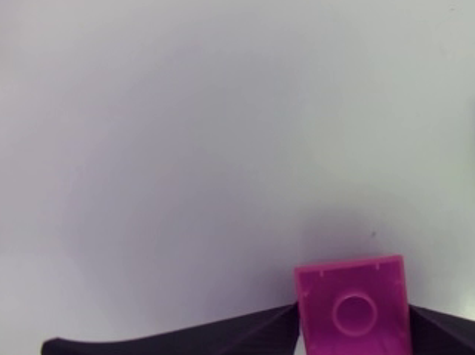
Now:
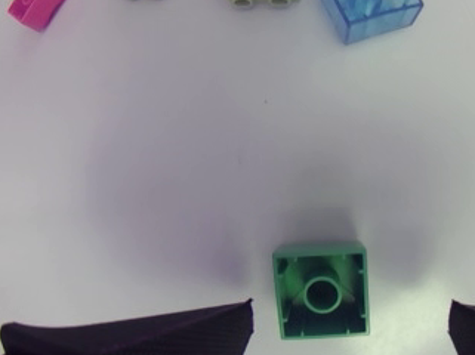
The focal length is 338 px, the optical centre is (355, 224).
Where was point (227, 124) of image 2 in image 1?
[421, 24]
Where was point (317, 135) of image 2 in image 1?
out of view
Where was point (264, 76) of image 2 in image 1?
out of view
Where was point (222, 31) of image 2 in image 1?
out of view
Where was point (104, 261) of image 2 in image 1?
[268, 161]
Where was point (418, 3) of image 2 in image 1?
out of view
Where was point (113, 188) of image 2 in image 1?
[287, 77]
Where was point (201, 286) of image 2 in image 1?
[415, 173]
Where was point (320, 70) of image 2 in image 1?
out of view
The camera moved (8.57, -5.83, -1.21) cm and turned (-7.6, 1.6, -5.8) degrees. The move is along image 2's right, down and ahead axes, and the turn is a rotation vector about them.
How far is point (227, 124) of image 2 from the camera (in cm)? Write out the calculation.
Same point in image 1: (421, 24)
Lens distortion: too large to triangulate
Estimated depth ~ 12.5 cm
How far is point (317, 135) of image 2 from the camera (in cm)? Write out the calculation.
Same point in image 1: out of view, so can't triangulate
Estimated depth ~ 12.8 cm
